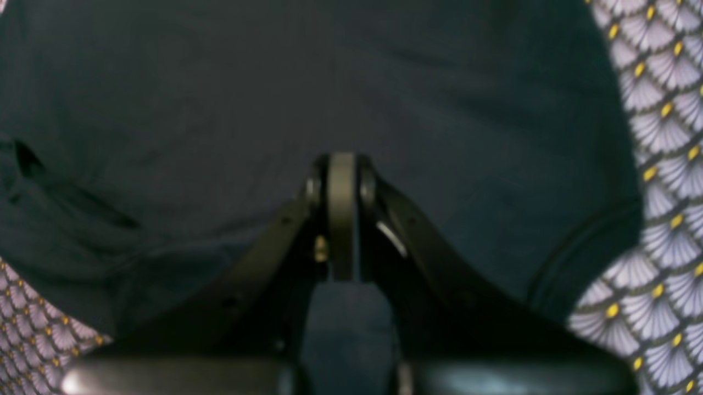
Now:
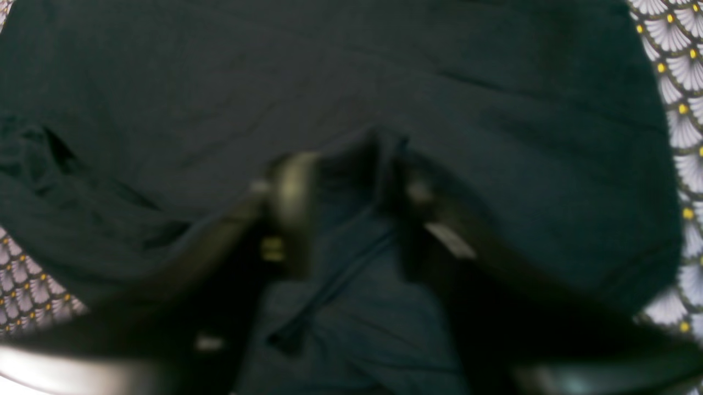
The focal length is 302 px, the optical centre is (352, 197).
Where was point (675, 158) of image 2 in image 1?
[630, 119]
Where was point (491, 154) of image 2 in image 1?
[445, 132]
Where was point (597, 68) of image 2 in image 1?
[545, 36]
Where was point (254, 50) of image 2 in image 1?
[208, 48]
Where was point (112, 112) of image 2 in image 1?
[75, 121]
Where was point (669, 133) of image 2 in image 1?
[622, 94]
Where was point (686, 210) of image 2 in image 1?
[648, 172]
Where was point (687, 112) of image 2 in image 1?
[644, 73]
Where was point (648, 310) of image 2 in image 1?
[613, 278]
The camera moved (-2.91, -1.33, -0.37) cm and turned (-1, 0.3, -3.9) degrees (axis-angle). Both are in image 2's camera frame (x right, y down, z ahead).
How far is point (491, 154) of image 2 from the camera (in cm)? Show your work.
Same point in image 1: (445, 132)
Lens distortion: small
Without the rotation = (445, 132) rotated by (1, -0.3, 3.9) degrees = (448, 133)
Disparity in x = 448 − 491 = -43 px
Pixels from centre = 448 − 352 = 96 px
Depth = (focal length × move right − pixels from centre × move ahead) ÷ disparity = (302 × (-2.91) − 96 × (-0.37)) ÷ (-43) = (-878.82 − (-35.52)) ÷ (-43) = -843.3 ÷ (-43) = 19.6 cm
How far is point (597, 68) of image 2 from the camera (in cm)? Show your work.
Same point in image 1: (545, 36)
Lens distortion: small
Without the rotation = (545, 36) rotated by (1, -0.3, 3.9) degrees = (555, 43)
Disparity in x = 555 − 597 = -42 px
Pixels from centre = 555 − 352 = 203 px
Depth = (focal length × move right − pixels from centre × move ahead) ÷ disparity = (302 × (-2.91) − 203 × (-0.37)) ÷ (-42) = (-878.82 − (-75.11)) ÷ (-42) = -803.71 ÷ (-42) = 19.1 cm
